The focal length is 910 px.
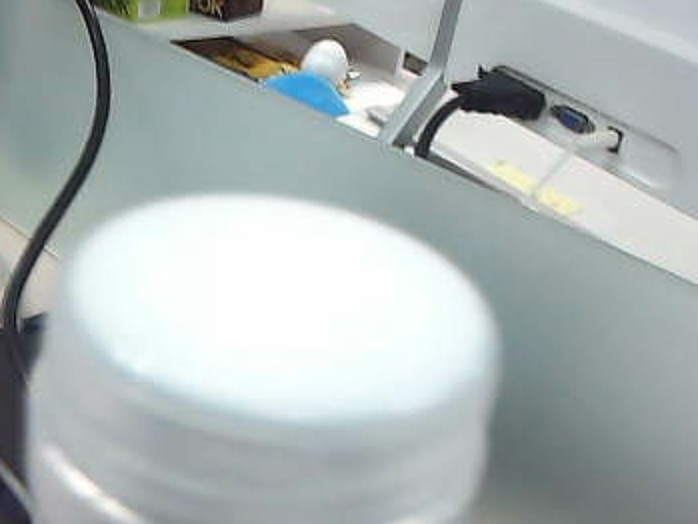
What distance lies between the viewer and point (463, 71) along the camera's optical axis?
54.4 cm

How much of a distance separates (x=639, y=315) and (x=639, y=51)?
176mm

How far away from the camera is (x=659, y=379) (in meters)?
0.342

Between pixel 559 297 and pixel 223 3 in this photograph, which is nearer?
pixel 559 297

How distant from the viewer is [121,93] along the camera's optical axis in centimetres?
48.0

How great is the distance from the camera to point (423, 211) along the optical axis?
387mm

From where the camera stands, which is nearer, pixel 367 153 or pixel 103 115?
pixel 367 153

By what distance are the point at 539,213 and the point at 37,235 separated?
0.212 m

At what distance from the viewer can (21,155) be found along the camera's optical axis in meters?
0.562

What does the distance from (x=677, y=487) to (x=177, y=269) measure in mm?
314

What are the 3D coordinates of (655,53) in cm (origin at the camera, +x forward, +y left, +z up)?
(45.1, -15.1, 10.3)

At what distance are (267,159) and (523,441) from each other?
0.172 meters

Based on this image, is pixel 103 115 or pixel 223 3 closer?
pixel 103 115

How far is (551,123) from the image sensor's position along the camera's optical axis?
0.503 meters

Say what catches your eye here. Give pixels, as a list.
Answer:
- cap (263,311)

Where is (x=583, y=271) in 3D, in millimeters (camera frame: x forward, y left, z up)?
(349, -88, -3)

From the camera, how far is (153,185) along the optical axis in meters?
0.491

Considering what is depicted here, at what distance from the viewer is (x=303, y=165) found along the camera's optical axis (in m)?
0.420
